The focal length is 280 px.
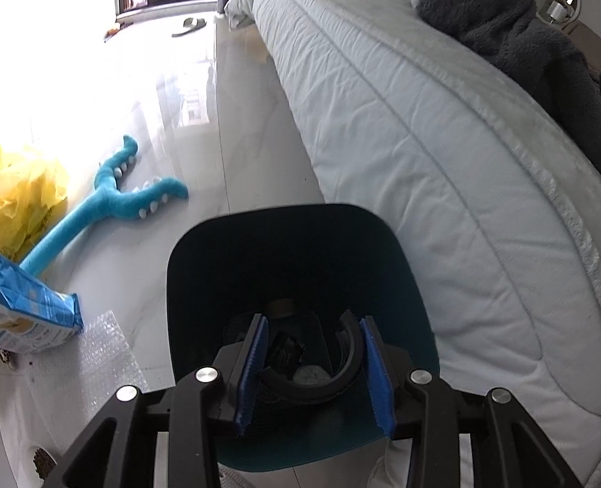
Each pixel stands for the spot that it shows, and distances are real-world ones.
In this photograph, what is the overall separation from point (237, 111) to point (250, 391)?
0.832 metres

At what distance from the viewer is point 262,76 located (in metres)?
0.885

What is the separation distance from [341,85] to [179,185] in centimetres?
42.1

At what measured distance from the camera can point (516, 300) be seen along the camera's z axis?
14.6 centimetres

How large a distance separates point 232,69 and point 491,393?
112.7cm

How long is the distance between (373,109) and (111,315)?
1.777 feet

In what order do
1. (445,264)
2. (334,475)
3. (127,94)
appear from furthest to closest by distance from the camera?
1. (127,94)
2. (334,475)
3. (445,264)

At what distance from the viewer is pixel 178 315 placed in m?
0.212

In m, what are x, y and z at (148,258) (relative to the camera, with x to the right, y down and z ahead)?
(-0.303, 0.027, 0.501)

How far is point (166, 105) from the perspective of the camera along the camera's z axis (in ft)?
2.414

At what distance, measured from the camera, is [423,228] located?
0.226 metres

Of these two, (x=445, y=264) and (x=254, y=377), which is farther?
(x=445, y=264)

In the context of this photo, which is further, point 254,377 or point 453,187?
point 453,187

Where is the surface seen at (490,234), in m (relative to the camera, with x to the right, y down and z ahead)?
(0.135, -0.008, 0.167)

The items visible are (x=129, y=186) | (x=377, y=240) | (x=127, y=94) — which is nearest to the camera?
(x=377, y=240)

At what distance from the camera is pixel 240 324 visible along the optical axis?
0.459 metres

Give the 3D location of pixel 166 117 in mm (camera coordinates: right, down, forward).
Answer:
(-401, -376, 706)

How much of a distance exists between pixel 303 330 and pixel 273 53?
621mm

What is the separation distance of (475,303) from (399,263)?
0.097m

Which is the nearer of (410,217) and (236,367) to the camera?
(236,367)

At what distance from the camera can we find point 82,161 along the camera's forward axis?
583 mm

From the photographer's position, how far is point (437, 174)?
20.7 centimetres

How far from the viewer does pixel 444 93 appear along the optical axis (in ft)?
0.632
